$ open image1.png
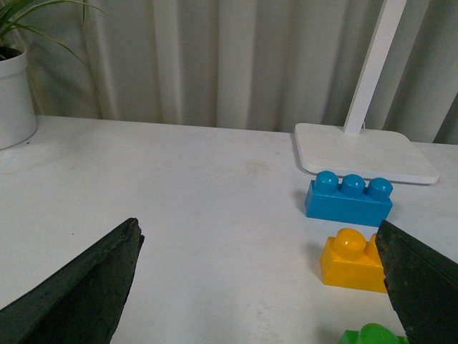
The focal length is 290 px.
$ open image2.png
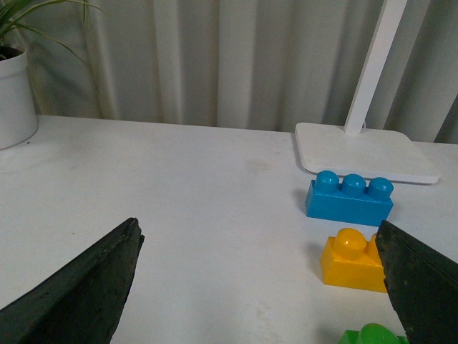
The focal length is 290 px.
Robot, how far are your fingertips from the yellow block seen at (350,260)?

19.9 cm.

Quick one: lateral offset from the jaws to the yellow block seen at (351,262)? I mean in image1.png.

10.3 cm right, roughly.

